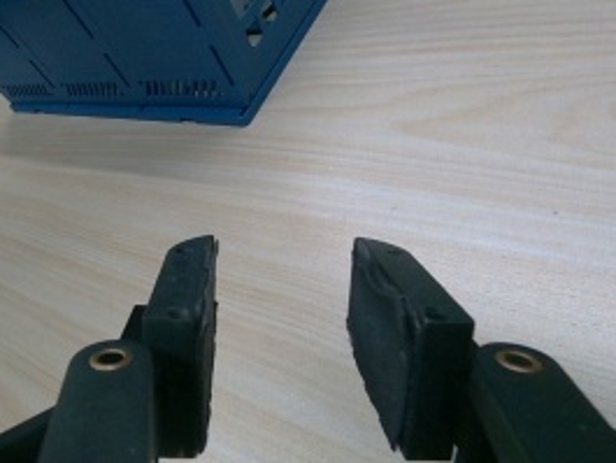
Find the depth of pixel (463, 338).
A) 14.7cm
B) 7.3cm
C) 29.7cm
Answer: B)
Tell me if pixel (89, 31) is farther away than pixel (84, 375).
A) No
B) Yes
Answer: B)
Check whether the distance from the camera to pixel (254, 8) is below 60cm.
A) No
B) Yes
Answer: B)
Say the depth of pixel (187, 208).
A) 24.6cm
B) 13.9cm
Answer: A)
